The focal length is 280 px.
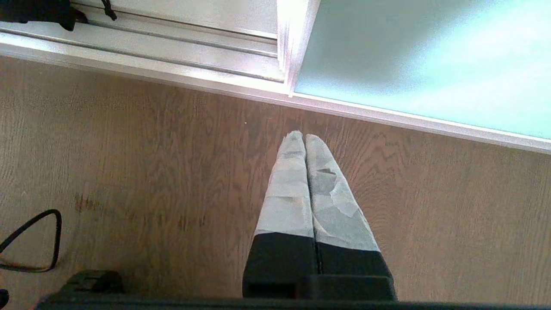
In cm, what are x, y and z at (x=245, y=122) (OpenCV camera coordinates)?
(-6.2, -6.8, 52.9)

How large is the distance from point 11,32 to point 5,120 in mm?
172

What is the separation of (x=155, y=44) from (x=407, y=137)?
19.06 inches

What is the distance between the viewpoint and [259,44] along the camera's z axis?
0.463 meters

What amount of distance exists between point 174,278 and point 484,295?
62.7cm

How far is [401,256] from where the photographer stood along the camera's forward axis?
0.545m

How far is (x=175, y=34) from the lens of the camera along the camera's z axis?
1.502 ft

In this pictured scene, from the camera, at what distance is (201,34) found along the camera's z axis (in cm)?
45.9

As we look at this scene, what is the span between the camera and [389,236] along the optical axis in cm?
54.2

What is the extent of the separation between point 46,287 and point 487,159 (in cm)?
90.7

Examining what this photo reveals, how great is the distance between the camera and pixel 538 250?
54.8 centimetres

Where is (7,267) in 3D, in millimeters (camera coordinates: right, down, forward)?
(-531, 214, 536)

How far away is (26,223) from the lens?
1.753 ft

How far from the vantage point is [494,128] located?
0.442 metres
